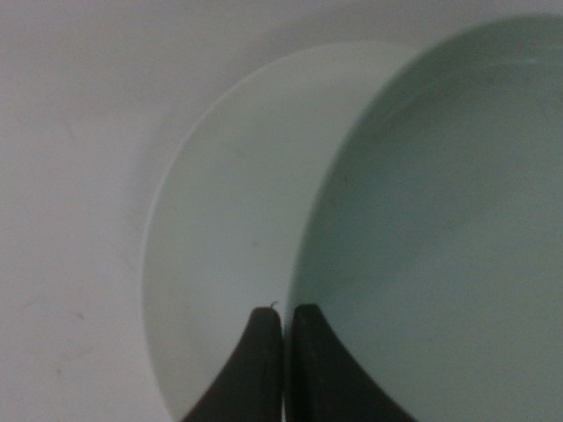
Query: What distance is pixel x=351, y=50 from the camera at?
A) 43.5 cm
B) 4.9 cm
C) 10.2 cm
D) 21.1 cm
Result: D)
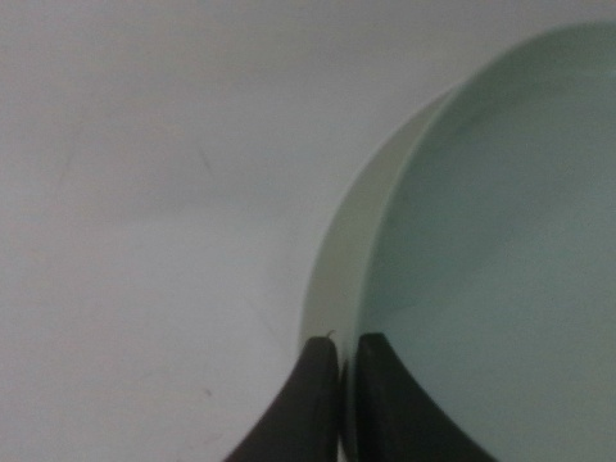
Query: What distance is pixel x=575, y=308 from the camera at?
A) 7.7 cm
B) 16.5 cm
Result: B)
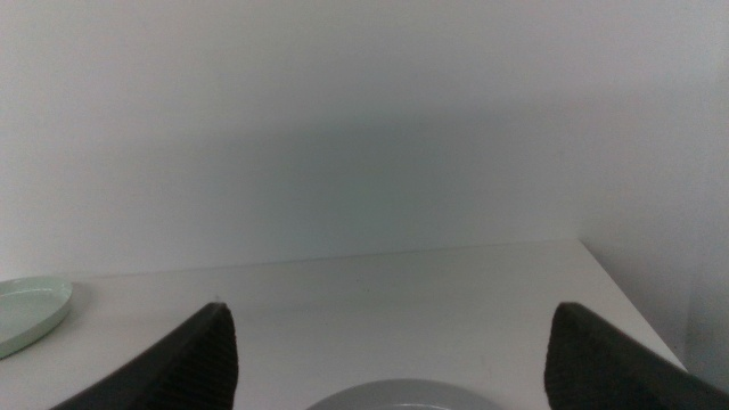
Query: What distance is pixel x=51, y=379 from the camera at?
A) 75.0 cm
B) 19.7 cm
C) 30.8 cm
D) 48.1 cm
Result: D)
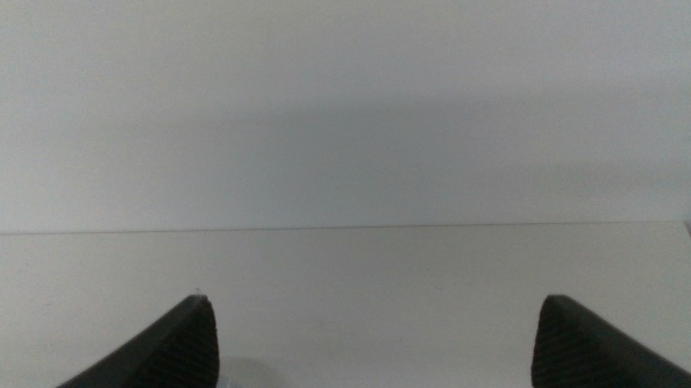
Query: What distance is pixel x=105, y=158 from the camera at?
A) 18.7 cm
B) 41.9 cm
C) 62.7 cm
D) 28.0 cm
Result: C)
